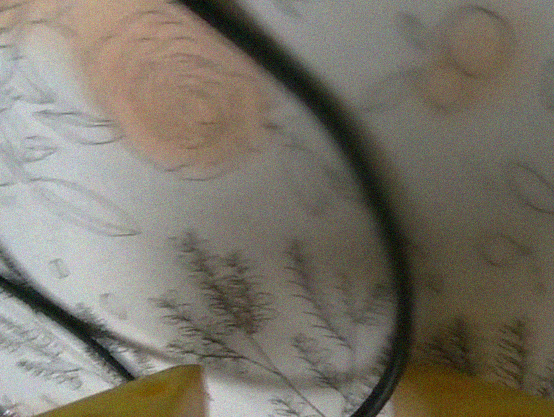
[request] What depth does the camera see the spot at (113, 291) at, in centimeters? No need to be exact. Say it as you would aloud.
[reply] Ten centimetres.
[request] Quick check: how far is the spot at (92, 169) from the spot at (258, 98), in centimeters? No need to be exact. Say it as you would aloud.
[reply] Three centimetres.
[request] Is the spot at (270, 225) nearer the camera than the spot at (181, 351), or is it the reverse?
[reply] The spot at (270, 225).
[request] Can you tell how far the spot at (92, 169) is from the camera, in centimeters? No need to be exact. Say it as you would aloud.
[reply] Eight centimetres.
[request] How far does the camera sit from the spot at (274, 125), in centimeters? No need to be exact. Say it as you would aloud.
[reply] Seven centimetres.
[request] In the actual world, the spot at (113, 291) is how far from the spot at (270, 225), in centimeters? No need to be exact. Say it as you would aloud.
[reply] Four centimetres.
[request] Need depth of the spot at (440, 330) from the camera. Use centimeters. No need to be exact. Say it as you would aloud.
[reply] Eight centimetres.
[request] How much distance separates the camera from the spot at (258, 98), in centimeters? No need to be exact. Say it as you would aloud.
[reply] Seven centimetres.
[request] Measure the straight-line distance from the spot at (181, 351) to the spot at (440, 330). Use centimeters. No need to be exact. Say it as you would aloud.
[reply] Five centimetres.
